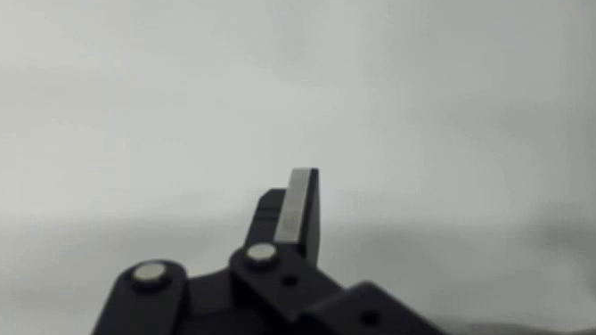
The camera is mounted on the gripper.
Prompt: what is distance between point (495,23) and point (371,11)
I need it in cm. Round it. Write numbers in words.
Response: Four centimetres

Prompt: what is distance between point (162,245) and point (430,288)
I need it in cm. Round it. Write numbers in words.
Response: Nine centimetres

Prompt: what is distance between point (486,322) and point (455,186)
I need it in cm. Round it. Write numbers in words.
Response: Six centimetres

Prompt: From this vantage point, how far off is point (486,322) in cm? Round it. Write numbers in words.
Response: Twenty-two centimetres

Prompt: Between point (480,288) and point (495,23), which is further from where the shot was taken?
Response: Point (480,288)

